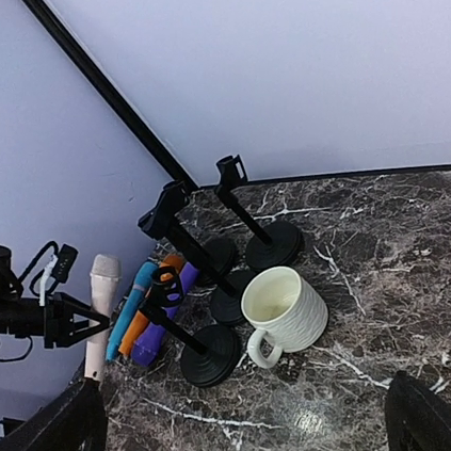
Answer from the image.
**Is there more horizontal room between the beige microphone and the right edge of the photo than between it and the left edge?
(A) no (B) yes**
B

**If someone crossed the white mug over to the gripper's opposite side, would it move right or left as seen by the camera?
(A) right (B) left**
B

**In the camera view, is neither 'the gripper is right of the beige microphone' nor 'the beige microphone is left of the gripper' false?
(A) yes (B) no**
A

